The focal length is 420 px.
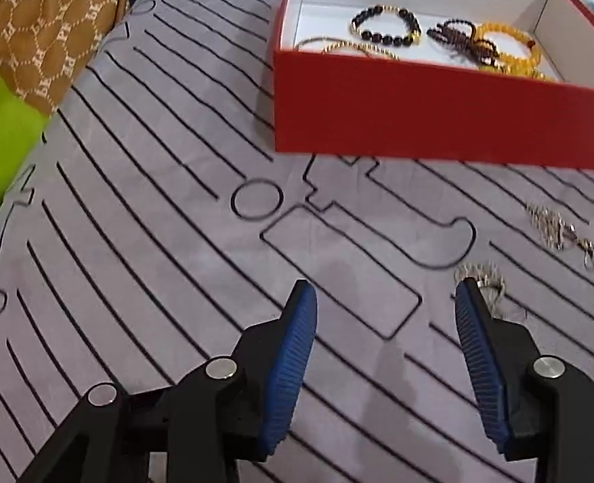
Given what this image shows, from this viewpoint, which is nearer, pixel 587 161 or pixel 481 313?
pixel 481 313

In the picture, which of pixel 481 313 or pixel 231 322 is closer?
pixel 481 313

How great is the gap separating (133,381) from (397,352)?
0.112 metres

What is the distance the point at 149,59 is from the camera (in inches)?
10.44

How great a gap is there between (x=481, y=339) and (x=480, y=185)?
0.147 metres

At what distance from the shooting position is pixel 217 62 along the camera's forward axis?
265mm

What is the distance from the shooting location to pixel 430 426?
15.3 centimetres

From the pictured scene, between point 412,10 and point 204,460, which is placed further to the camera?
point 412,10

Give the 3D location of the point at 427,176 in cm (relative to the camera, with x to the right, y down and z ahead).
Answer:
(7.1, -3.5, 21.7)

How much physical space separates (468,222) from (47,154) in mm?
246

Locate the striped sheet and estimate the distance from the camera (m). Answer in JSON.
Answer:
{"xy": [167, 213], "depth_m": 0.202}

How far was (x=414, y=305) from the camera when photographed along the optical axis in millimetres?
180

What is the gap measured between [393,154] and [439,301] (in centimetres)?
8.6

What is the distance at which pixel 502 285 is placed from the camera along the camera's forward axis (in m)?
0.184

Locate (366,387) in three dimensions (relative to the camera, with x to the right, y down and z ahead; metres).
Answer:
(0.026, 0.060, 0.162)

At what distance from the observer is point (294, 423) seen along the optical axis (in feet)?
0.510

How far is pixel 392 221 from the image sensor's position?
0.664 ft

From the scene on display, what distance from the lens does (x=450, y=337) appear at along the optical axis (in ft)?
0.566
